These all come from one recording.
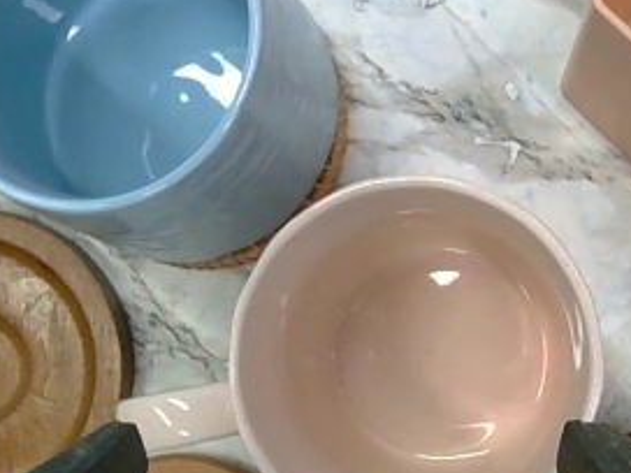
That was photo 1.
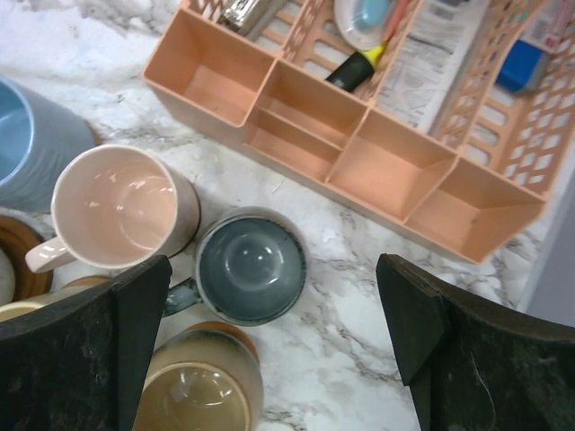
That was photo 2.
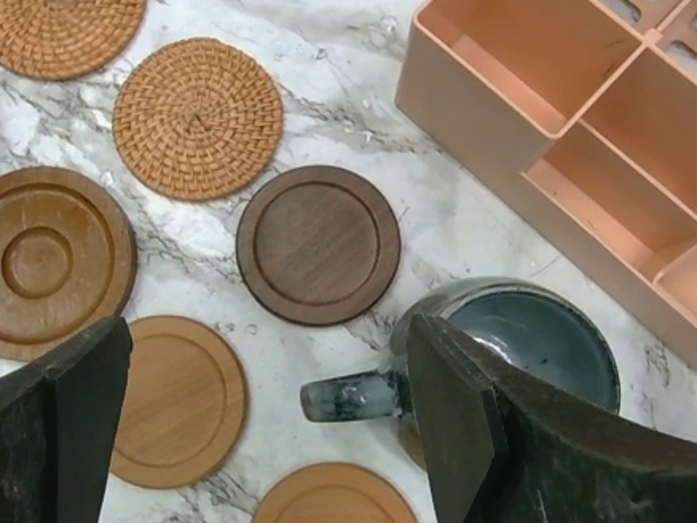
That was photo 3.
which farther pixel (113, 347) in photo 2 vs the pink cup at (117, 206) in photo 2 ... the pink cup at (117, 206) in photo 2
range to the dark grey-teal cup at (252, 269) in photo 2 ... 33.5 centimeters
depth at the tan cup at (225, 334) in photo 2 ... 29.4 centimeters
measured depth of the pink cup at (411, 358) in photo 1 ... 29.7 centimeters
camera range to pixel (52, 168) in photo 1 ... 30.1 centimeters
